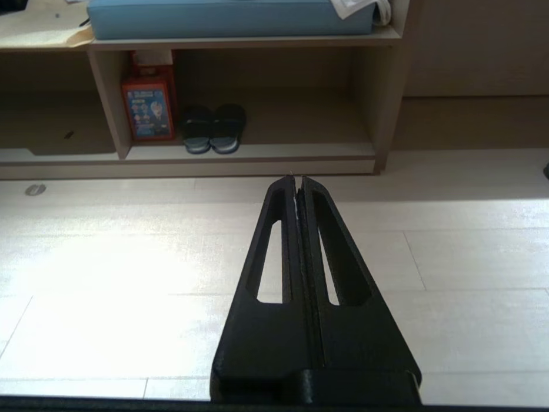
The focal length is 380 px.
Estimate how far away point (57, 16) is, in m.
1.092
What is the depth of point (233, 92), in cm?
151.3
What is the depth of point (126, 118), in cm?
119.8
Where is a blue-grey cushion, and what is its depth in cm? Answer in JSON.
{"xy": [132, 13], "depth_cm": 93.0}
